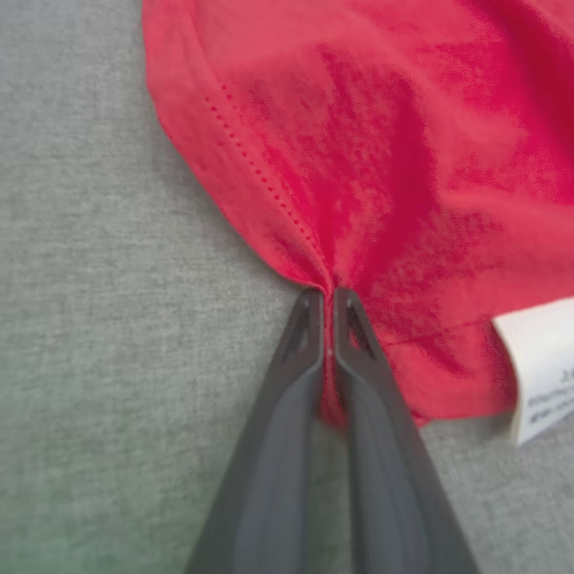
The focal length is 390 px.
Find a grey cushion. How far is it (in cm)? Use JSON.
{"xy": [60, 305], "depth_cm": 8.3}
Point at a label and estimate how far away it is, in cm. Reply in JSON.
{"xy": [563, 333], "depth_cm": 8.2}
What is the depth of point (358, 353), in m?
0.077
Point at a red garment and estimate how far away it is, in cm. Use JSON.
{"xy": [477, 160], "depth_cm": 10.2}
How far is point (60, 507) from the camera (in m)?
0.068
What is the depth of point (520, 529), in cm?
8.7
